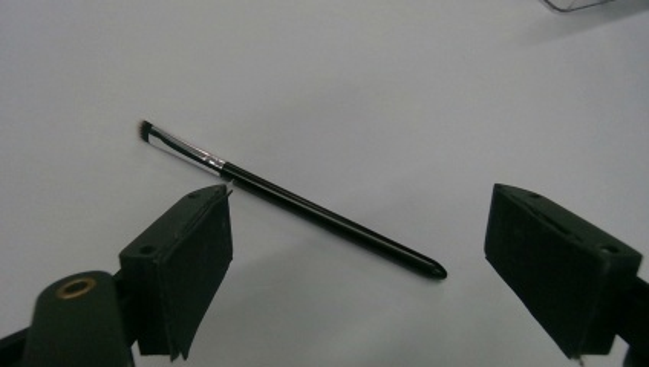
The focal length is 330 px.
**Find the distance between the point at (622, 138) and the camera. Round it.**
7in.

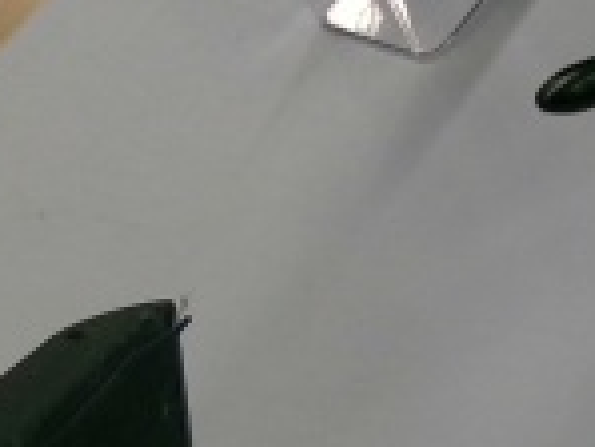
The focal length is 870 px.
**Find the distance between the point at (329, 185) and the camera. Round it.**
11in.

